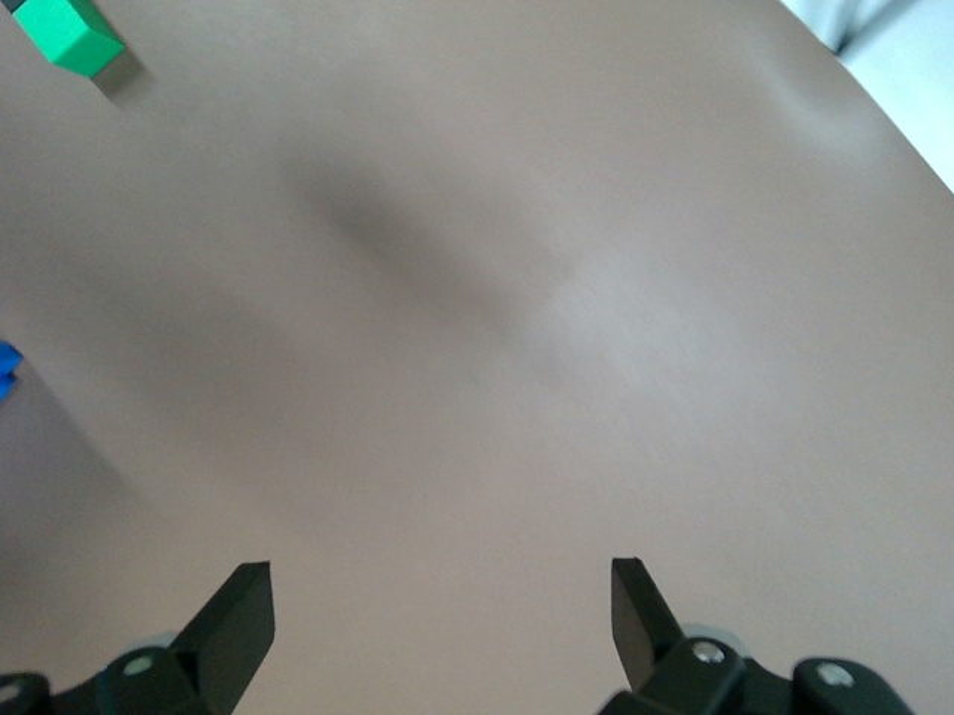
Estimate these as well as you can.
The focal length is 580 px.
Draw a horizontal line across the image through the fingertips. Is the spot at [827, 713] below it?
Yes.
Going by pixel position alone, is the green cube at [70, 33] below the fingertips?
No.
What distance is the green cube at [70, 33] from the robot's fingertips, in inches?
That's about 16.2 inches.
